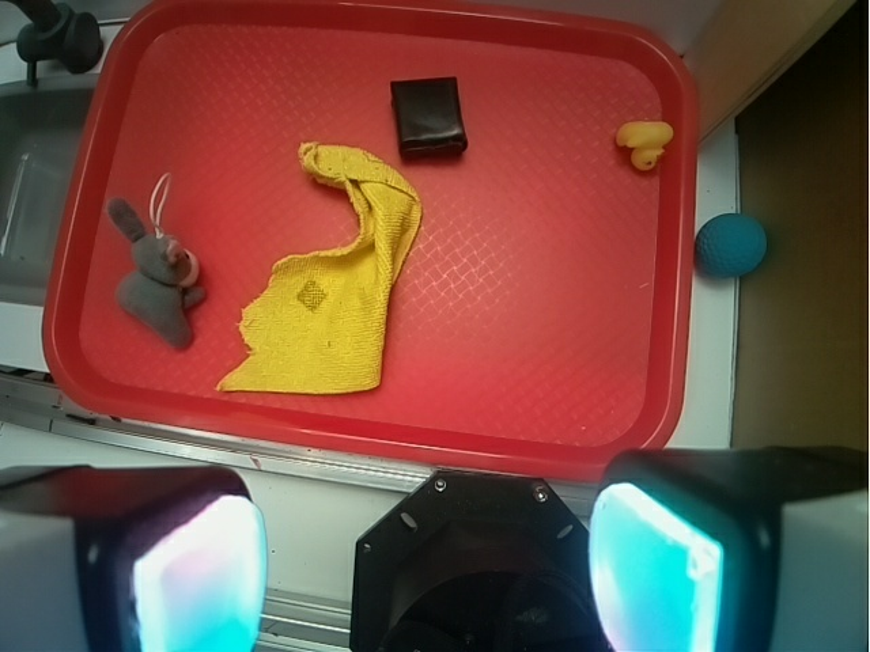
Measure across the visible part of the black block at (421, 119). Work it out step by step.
Real size ≈ 4.1 cm
Opposite edges: (396, 123), (460, 114)
Size in the image = √((460 − 396)² + (123 − 114)²) = 65 px
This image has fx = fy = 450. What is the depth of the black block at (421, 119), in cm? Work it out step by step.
Depth = focal length × real size ÷ size in the image = 450 × 4.1 ÷ 65 = 28.4 cm
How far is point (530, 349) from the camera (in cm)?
27.5
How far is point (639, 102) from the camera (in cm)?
29.1
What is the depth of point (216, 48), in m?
0.301
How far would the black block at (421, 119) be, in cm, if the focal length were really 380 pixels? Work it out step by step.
Depth = focal length × real size ÷ size in the image = 380 × 4.1 ÷ 65 = 24.0 cm
